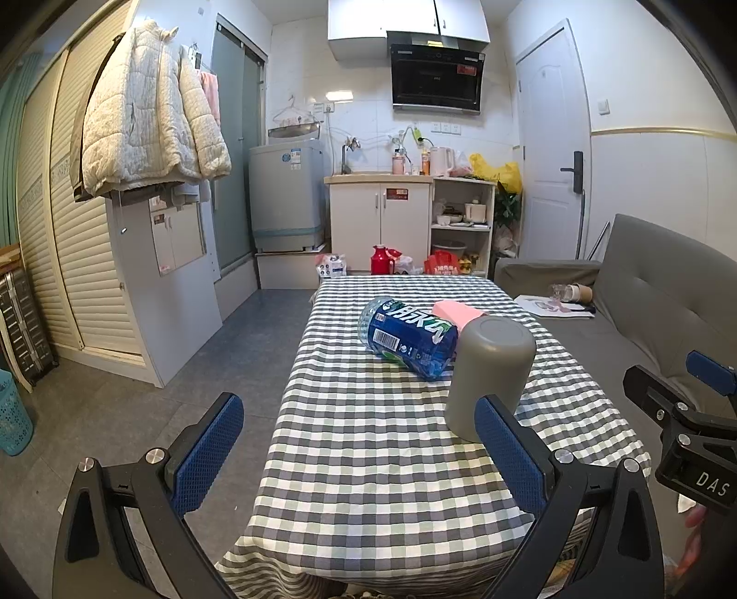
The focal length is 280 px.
**Question:** Measure how far pixel [184, 273] and the bottle at [408, 339] are from each other.
**Answer:** 127.3 cm

**Question:** Out of pixel [407, 533] and the bottle at [408, 339], which is closer in?
**Answer:** pixel [407, 533]

**Question:** distance camera pixel [184, 273]
**Answer:** 117.9 cm

**Question:** Determine whether pixel [324, 133] is positioned farther from the camera than pixel [514, 280]. Reply YES or NO.
**Answer:** YES

**Question:** Next: depth of pixel [317, 165] minus depth of pixel [164, 234].
**Answer:** 79.7 cm

**Question:** How far does the camera sit from pixel [300, 122]?
**Answer:** 194.5 cm

